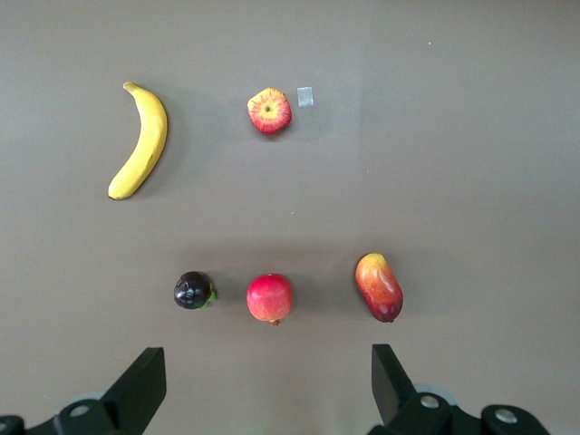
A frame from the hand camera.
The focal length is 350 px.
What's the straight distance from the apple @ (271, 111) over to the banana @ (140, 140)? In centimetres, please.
21.4 centimetres

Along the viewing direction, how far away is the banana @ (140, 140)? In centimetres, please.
55.4 centimetres

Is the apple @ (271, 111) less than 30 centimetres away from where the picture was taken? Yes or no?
no

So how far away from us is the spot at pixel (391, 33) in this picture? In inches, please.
21.7 inches

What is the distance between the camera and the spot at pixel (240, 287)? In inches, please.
24.7 inches

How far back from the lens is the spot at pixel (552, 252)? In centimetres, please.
61.2 centimetres

